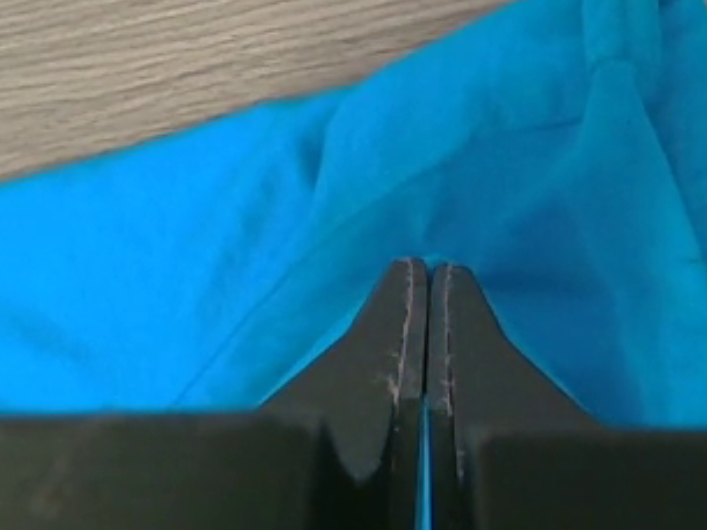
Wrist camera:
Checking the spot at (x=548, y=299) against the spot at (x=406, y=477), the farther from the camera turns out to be the spot at (x=548, y=299).
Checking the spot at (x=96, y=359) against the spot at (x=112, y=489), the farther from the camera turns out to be the spot at (x=96, y=359).
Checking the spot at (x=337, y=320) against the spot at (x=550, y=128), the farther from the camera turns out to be the spot at (x=337, y=320).
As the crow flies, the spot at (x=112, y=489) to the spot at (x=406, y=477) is 4 centimetres.
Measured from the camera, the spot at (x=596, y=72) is 18 centimetres away.
